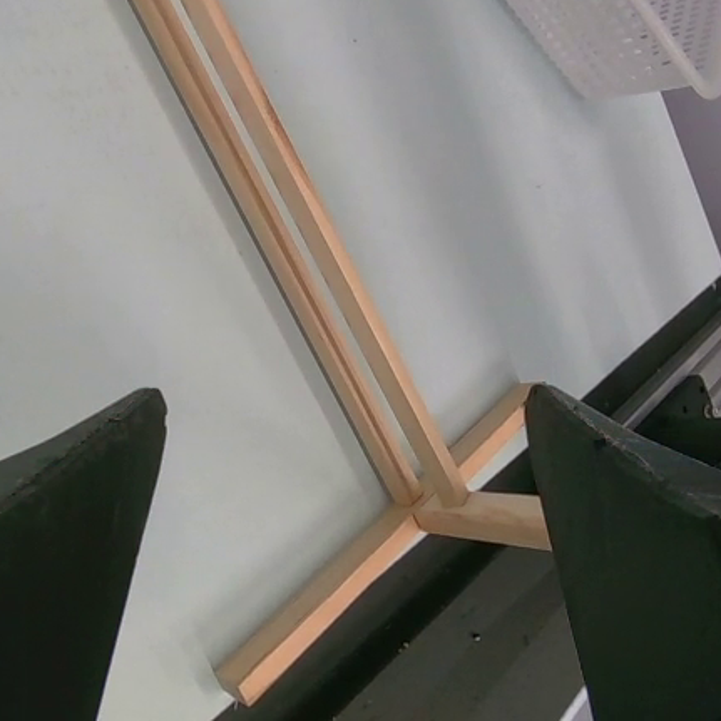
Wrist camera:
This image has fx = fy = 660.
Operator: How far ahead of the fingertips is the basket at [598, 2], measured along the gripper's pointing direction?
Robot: 40.0 centimetres
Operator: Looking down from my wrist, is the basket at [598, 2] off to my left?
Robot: No
